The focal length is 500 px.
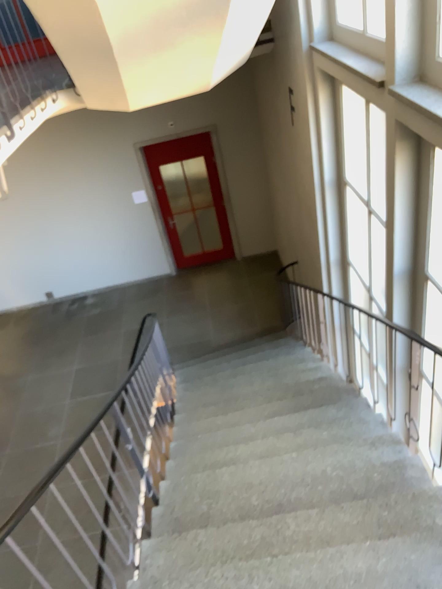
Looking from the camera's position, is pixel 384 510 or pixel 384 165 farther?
pixel 384 165

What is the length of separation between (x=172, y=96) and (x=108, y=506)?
3.54 m

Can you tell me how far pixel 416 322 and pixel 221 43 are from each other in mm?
2463

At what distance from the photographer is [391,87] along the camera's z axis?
264 centimetres

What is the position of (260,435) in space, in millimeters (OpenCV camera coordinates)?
(302, 1103, 3752)

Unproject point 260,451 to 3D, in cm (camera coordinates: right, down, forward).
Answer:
(28, 114, 348)

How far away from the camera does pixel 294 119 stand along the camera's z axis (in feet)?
16.0

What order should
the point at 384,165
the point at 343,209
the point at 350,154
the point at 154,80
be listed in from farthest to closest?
the point at 343,209
the point at 350,154
the point at 154,80
the point at 384,165

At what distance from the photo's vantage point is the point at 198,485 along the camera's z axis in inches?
125

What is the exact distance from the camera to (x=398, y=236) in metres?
3.22

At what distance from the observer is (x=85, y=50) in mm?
3326

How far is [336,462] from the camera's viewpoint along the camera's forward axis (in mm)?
3096

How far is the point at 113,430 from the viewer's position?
2645mm

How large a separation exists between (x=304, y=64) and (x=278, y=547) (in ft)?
12.1

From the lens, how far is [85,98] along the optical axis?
4.32 m

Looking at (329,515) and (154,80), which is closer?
(329,515)

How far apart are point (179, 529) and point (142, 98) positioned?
3499mm

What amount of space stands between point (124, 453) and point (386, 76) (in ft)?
7.95

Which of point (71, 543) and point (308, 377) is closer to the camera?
point (71, 543)

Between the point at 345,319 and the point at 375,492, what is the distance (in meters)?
2.00

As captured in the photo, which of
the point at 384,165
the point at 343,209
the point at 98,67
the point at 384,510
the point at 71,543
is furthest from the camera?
the point at 343,209

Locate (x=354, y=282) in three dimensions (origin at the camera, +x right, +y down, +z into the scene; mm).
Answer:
(1244, -48, 4613)

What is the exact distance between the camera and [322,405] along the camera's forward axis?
4.06 metres
